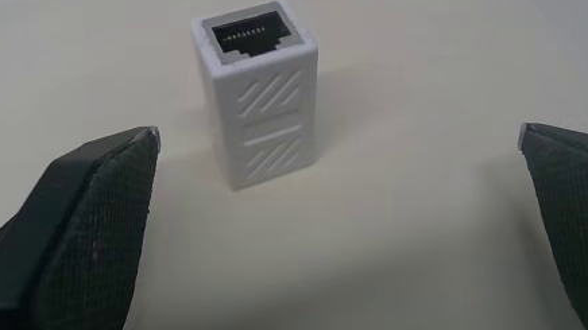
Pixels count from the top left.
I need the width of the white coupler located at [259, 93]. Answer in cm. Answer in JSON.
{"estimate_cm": 2}
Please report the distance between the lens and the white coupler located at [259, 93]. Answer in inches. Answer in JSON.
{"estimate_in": 4}
